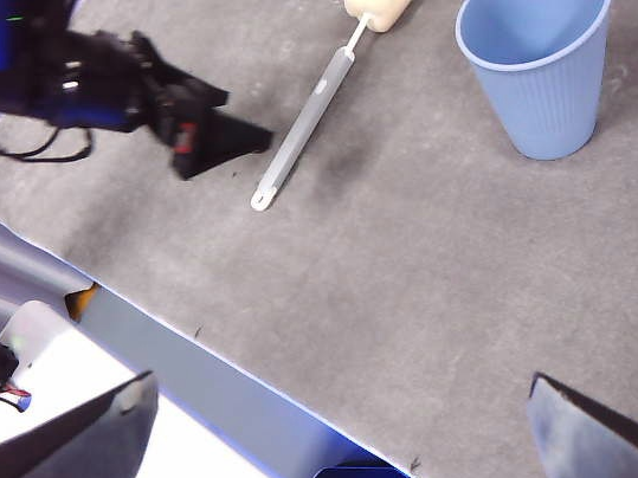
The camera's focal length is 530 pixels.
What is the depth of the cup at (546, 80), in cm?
31.0
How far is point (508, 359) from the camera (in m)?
0.33
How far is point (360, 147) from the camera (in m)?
0.45
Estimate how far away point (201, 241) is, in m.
0.49
